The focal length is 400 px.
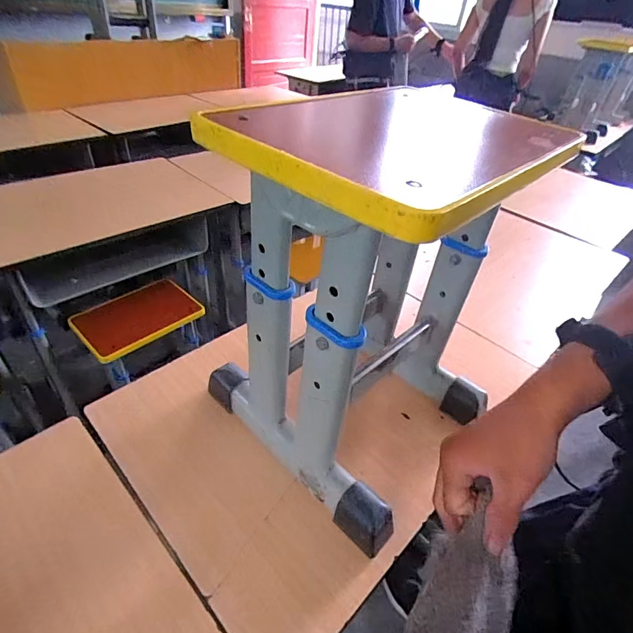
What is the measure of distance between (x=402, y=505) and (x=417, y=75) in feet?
8.064

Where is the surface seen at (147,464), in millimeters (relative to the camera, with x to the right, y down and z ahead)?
(-228, 200, 540)

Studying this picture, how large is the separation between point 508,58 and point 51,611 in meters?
2.472

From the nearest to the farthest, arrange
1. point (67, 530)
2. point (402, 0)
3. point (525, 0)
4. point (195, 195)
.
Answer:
point (67, 530), point (195, 195), point (525, 0), point (402, 0)

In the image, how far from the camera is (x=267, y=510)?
51.1cm

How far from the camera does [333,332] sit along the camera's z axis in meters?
0.361

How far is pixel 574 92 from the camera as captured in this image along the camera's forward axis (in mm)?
1887

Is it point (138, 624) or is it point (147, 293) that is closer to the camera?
point (138, 624)

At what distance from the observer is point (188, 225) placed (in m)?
1.151

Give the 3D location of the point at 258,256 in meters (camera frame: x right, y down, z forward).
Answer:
(-0.058, -0.060, 0.400)

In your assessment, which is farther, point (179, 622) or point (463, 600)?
point (179, 622)

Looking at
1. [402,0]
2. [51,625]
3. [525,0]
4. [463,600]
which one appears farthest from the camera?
[402,0]

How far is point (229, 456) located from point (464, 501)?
13.61 inches

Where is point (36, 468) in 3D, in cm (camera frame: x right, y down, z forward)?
(-36.5, 19.8, 52.0)

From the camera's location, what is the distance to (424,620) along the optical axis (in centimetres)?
27.1

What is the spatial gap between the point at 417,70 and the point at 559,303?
5.301 feet

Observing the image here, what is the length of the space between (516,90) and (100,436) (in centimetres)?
233.3

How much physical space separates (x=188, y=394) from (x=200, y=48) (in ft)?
7.663

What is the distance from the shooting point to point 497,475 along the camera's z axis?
0.995 feet

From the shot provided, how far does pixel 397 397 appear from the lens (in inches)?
25.71

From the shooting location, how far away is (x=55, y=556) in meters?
0.449

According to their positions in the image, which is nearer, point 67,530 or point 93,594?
point 93,594

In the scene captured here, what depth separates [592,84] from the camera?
1885 mm
